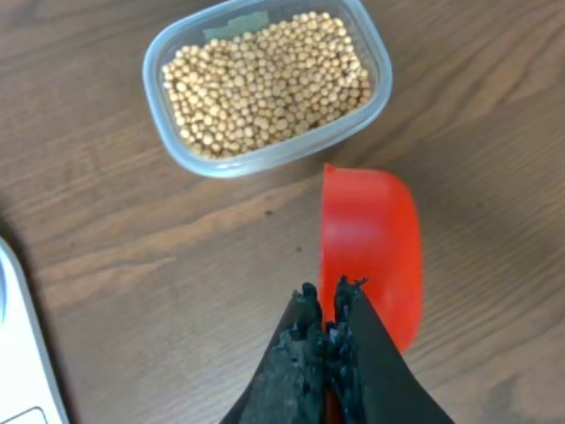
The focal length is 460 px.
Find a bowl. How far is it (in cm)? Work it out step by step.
Position in the image: (269, 6)
Edge pixels: (154, 118), (380, 38)
Apparent size = sqrt((380 - 154)^2 + (118 - 38)^2) = 240 px
True size: about 16.0 cm
Distance = focal length * true size / apparent size = 460 * 16.0 / 240 = 30.7 cm
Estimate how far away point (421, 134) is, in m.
0.371
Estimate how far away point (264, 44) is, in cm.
33.3
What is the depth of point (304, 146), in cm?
29.7
